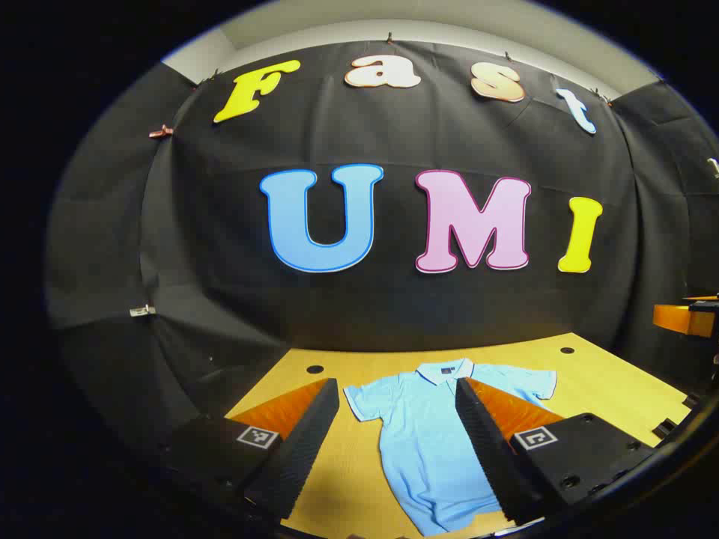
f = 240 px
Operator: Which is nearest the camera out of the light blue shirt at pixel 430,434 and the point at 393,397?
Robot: The light blue shirt at pixel 430,434.
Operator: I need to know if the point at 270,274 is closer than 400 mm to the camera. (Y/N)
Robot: N.
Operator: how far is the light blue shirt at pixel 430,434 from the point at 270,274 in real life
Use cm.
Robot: 61.9 cm.
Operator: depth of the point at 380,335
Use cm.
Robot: 72.4 cm.
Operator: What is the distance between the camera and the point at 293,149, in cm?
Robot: 58.3 cm.
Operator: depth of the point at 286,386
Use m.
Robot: 0.569 m.
